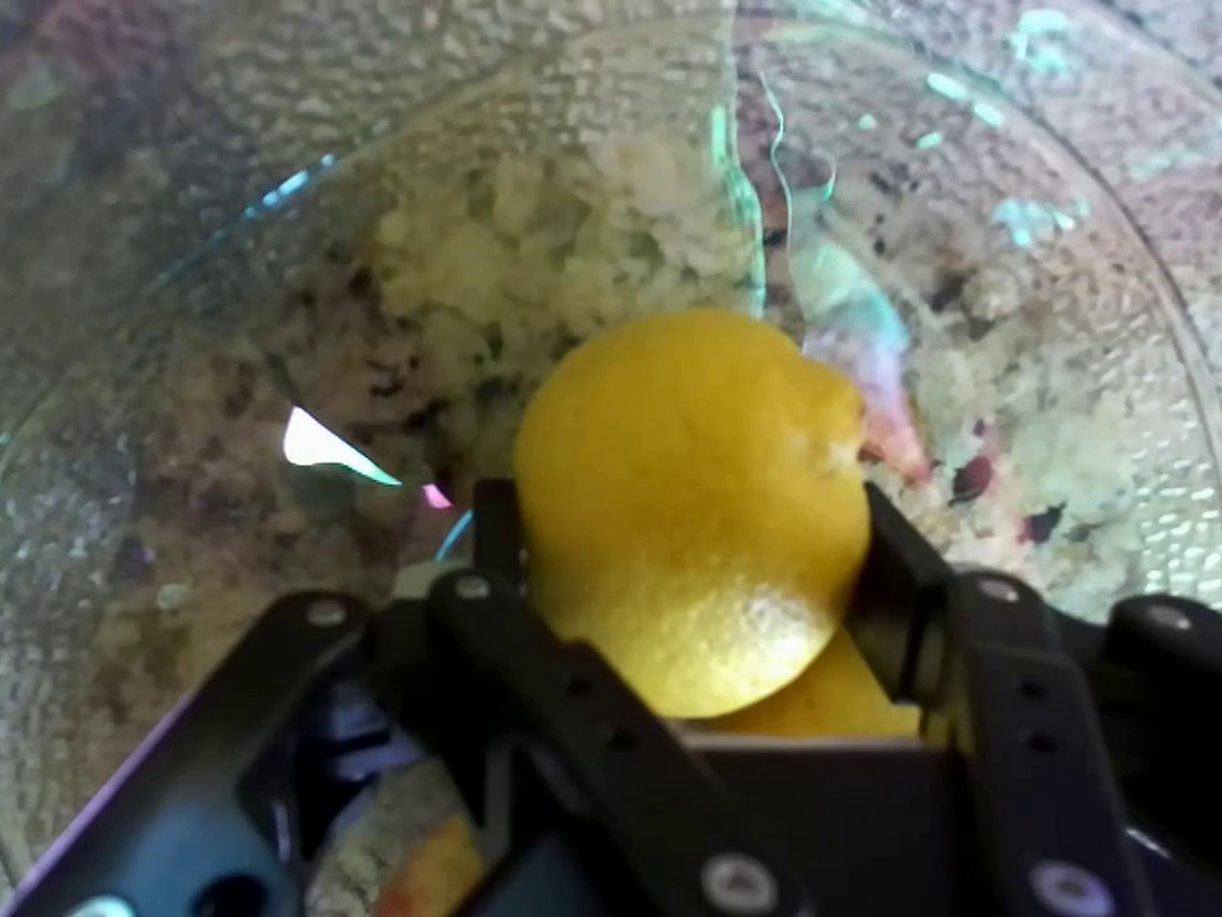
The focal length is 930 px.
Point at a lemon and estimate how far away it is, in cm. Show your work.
Location: (691, 434)
Endpoints: (680, 311), (704, 716)
Size in the image = sqrt((704 - 680)^2 + (716 - 311)^2) = 406 px
Real size: about 6.5 cm
Depth = focal length * real size / size in the image = 930 * 6.5 / 406 = 14.9 cm
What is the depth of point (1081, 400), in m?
0.208
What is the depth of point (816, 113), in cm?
18.8
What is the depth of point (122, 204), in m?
0.173
